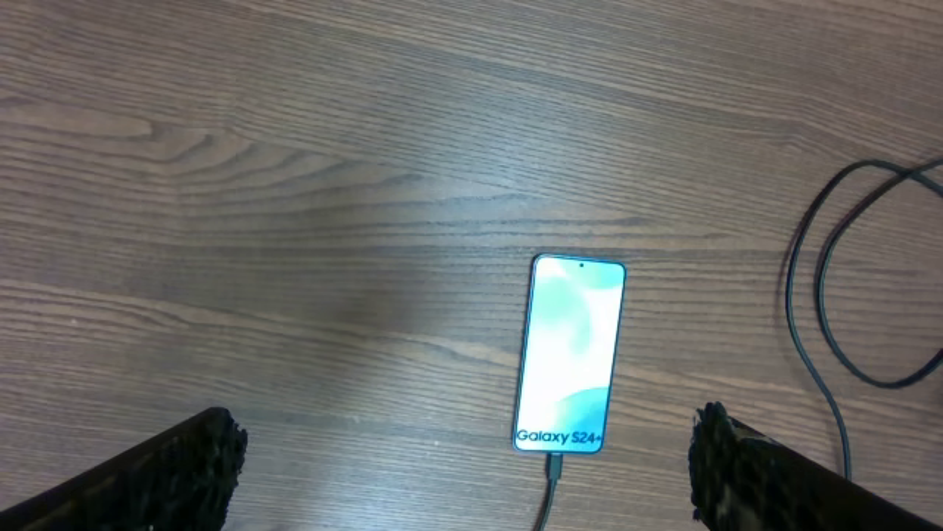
Measure the phone for me, longest side. Use centimeters.
Answer:
15.7 cm.
Say the depth of the phone. Use centimeters.
Answer:
37.3 cm.
Give me the width of the phone, please. Use centimeters.
Answer:
7.3 cm.
